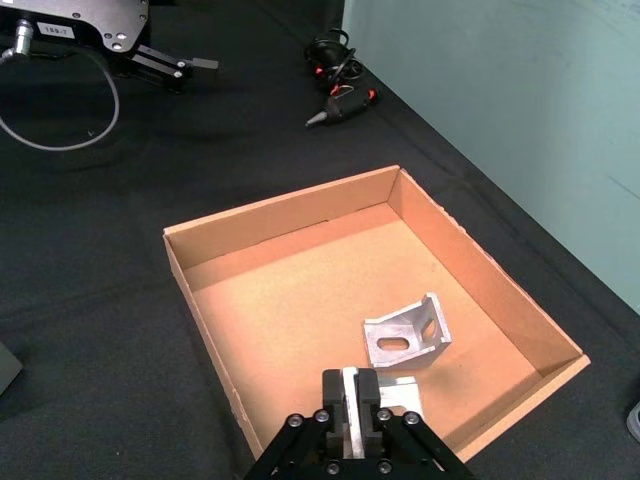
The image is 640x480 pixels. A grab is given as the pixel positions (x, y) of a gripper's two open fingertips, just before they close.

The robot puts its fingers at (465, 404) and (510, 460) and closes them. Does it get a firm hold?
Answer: Yes

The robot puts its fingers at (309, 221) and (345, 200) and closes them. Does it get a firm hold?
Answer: No

